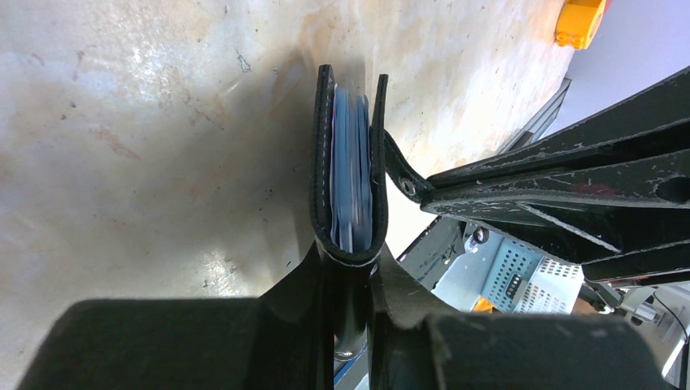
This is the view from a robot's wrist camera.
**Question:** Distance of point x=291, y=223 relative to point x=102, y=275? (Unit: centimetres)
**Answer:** 7.0 cm.

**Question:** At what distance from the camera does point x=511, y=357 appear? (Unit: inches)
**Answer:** 1.2 in.

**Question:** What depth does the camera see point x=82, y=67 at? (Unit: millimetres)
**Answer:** 70 mm.

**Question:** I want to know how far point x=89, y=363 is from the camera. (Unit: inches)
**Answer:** 1.2 in.

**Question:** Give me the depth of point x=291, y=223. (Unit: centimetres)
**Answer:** 14.8 cm.

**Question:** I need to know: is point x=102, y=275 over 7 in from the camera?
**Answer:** No.

